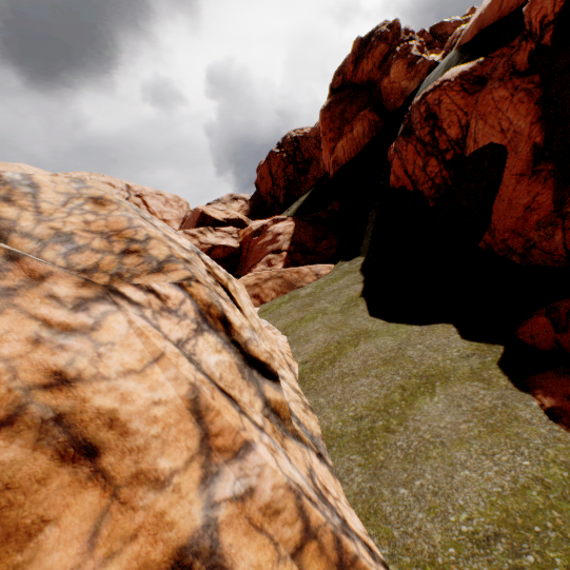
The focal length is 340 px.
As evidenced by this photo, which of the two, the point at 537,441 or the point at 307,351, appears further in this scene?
the point at 307,351

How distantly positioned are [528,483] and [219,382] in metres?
4.64

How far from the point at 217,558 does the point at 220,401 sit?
5.34 feet

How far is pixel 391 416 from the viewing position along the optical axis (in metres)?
6.80

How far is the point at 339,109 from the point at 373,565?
106 ft

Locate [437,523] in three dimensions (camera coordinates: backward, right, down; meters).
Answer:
(-4.62, 2.13, 3.31)

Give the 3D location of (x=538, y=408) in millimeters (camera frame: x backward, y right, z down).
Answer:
(-5864, 4527, 2193)

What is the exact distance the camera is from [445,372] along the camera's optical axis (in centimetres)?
751

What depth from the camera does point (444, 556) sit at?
13.9 ft

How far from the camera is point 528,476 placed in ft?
15.7

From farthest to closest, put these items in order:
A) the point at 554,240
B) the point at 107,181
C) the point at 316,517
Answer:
the point at 107,181 > the point at 554,240 > the point at 316,517

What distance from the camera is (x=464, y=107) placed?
13039 mm

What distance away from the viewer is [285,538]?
379cm

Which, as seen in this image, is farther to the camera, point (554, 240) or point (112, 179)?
point (112, 179)

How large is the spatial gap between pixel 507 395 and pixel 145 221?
811 centimetres

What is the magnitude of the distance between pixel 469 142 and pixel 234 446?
45.6 feet

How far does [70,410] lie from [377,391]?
6194 mm

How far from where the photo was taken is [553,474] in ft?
15.5

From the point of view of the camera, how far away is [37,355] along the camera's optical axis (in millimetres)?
3460

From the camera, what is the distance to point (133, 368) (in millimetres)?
4013

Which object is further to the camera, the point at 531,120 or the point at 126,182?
the point at 126,182

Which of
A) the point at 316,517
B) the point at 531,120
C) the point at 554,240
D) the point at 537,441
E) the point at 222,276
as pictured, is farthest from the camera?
the point at 531,120

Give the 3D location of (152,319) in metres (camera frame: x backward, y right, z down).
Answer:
(-4.80, -1.86, 0.49)
